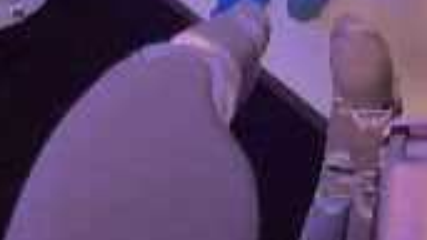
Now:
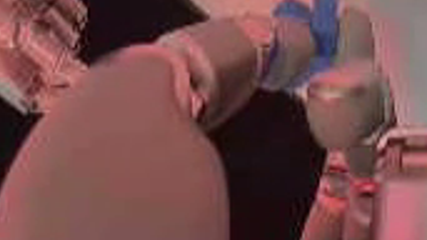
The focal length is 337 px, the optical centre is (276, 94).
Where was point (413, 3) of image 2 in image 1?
out of view
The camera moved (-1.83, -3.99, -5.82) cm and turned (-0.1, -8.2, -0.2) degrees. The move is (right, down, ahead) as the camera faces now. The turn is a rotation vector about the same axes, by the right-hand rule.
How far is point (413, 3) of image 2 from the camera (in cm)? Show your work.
Match in image 1: out of view, so can't triangulate
Depth by eye ≈ 16.7 cm
